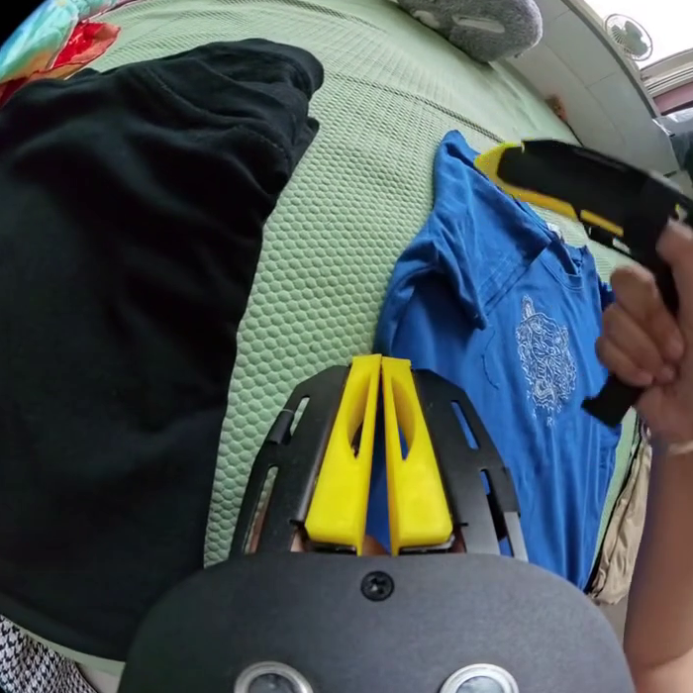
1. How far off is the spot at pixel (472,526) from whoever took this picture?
5.5 centimeters.
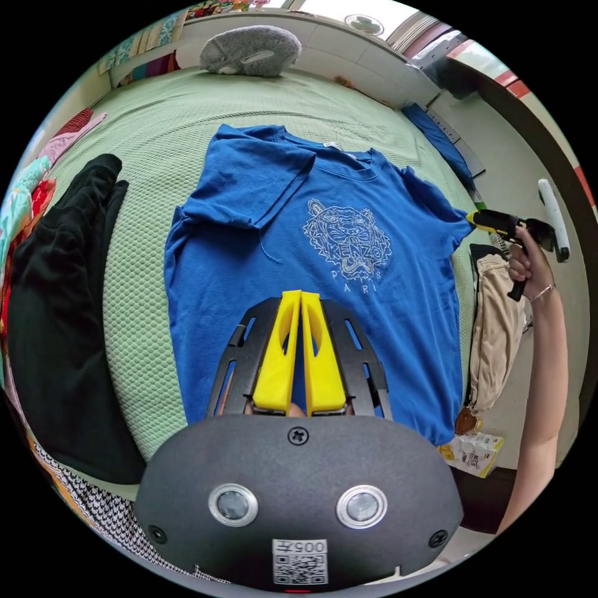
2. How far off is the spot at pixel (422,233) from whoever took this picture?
25.5 centimeters.
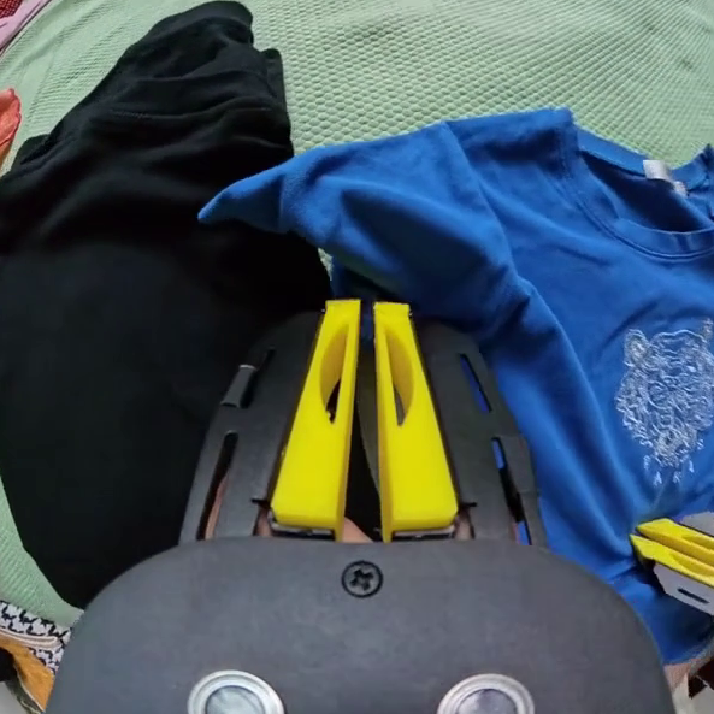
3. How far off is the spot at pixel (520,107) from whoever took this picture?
18.6 centimeters.
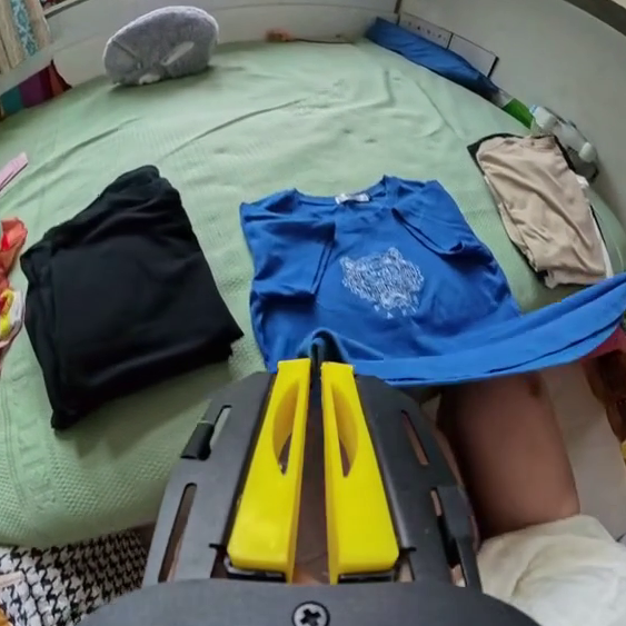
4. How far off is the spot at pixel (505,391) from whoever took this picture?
36.4 centimeters.
